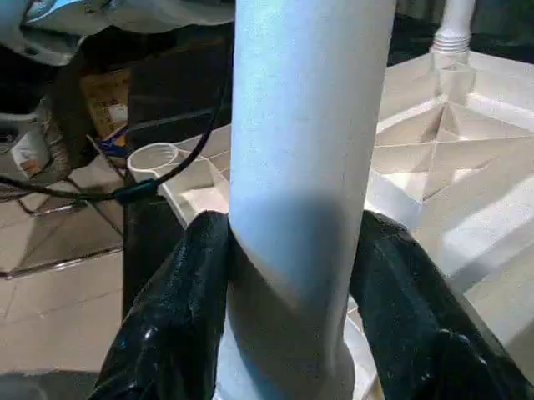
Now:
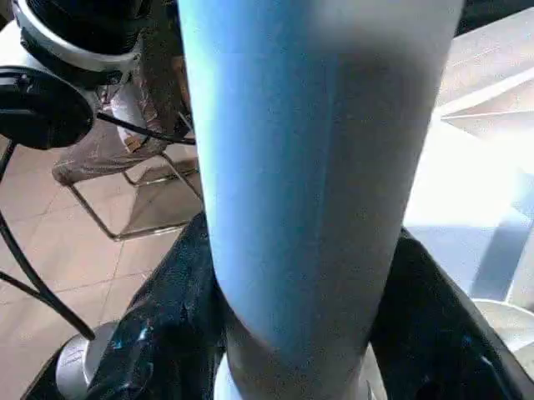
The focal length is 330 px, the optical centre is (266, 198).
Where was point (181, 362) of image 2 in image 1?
on the gripper
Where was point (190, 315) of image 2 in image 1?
on the gripper
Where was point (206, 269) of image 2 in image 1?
on the gripper
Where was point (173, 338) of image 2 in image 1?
on the gripper
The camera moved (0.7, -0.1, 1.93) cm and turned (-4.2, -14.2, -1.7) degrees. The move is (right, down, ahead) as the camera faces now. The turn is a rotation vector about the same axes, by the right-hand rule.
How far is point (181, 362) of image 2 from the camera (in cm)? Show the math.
Same point in image 1: it moves with the camera, so can't triangulate
Depth ≈ 6.0 cm
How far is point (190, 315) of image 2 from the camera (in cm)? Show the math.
Same point in image 1: it moves with the camera, so can't triangulate
Depth ≈ 6.1 cm
